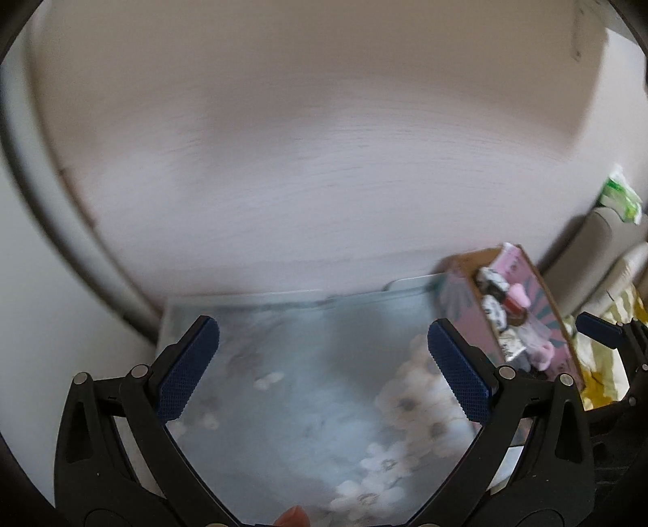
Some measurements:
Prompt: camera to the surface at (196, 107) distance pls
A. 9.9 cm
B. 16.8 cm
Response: B.

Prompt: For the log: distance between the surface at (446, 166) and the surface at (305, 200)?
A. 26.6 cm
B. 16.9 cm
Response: B.

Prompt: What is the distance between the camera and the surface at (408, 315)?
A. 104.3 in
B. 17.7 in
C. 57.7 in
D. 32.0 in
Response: B.

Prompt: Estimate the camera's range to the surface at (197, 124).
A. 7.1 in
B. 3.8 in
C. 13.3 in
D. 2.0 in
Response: A.

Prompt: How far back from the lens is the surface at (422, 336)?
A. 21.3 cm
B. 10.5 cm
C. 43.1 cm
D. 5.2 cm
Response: C.

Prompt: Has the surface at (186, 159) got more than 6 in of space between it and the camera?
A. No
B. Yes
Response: B.

